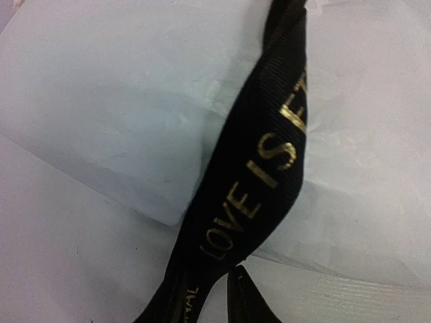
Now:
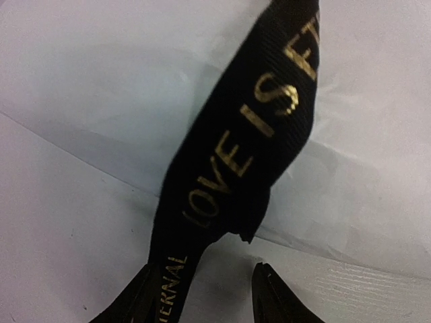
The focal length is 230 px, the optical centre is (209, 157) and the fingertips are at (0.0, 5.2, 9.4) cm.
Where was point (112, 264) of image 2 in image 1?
[117, 279]
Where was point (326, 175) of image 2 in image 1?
[308, 204]
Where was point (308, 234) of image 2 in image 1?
[294, 252]
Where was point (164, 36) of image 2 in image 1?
[164, 79]
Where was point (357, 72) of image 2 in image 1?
[338, 110]
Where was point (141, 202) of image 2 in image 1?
[144, 224]
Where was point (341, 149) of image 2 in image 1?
[321, 182]
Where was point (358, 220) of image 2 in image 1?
[338, 239]
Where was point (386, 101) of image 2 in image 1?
[363, 135]
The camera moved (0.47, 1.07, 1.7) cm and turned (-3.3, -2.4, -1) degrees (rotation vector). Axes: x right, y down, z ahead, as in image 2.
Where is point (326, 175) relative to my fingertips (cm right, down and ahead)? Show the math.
In image 1: (308, 204)
Lens distortion: too large to triangulate
Depth ≈ 9.5 cm
Right of the camera ≈ 5.3 cm
Down from the camera ≈ 0.8 cm
Offset = (right, down, depth) - fingertips = (5.3, 0.8, 9.5) - (0.0, 5.2, 9.4) = (5.3, -4.4, 0.1) cm
If I closed now, would that point be between the fingertips? no
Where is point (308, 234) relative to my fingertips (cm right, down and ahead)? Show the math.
In image 1: (294, 252)
Lens distortion: too large to triangulate
Depth ≈ 9.4 cm
Right of the camera ≈ 4.5 cm
Down from the camera ≈ 3.5 cm
Offset = (right, down, depth) - fingertips = (4.5, 3.5, 9.4) - (0.0, 5.2, 9.4) = (4.5, -1.7, 0.0) cm
If I closed now, would that point be between the fingertips? maybe
